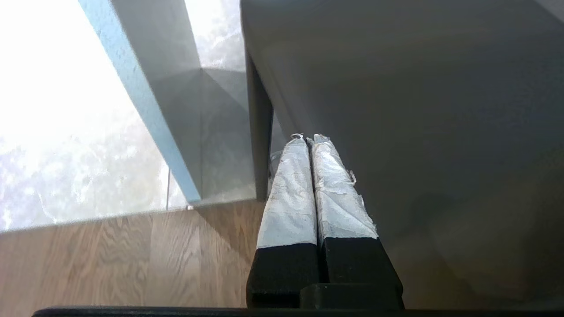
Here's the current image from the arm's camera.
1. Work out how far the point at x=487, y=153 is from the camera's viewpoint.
10.4 inches.
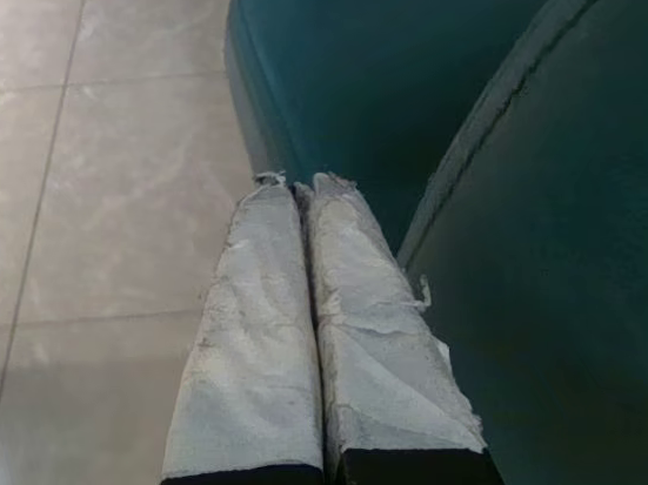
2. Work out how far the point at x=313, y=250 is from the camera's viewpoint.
4.6 inches.
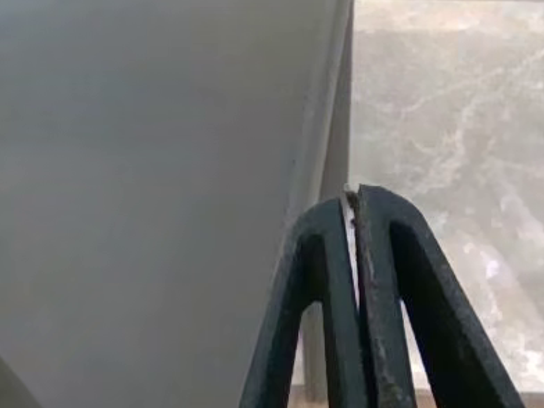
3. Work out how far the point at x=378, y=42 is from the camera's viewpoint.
47.8 inches.
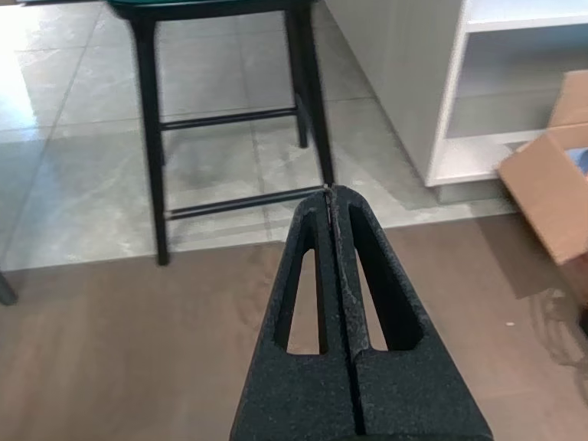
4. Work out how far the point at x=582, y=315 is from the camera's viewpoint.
38.7 inches.
